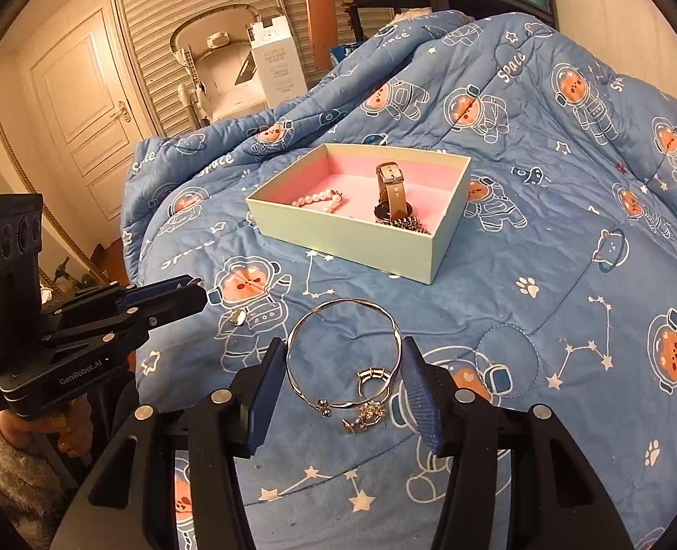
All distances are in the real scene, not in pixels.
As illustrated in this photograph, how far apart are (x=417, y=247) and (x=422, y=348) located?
71 mm

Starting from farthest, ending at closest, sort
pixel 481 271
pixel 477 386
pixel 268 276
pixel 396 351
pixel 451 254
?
1. pixel 268 276
2. pixel 451 254
3. pixel 481 271
4. pixel 396 351
5. pixel 477 386

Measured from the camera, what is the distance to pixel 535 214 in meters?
0.24

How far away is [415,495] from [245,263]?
0.811 ft

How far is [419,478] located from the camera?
117mm

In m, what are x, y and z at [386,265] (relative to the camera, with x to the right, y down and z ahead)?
(0.039, -0.008, 0.224)

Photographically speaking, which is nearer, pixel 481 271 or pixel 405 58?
pixel 481 271

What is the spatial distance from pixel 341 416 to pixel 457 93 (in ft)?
1.45

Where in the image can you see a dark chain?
(407, 224)

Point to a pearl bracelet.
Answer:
(318, 199)

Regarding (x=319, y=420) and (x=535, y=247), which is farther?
(x=535, y=247)

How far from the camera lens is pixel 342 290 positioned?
0.22 metres

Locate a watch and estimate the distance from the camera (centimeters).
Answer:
(389, 192), 24.2 centimeters

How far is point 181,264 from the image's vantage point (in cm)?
28.4

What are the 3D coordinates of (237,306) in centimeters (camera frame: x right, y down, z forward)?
(-8.9, 2.7, 22.9)

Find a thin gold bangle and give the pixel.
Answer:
(342, 350)

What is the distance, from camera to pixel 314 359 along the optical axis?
0.18m

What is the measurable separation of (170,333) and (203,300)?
0.333 feet

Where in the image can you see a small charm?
(365,419)

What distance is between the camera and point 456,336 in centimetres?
17.6

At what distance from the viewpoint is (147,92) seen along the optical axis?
99.8 cm

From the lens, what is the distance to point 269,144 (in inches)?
17.36
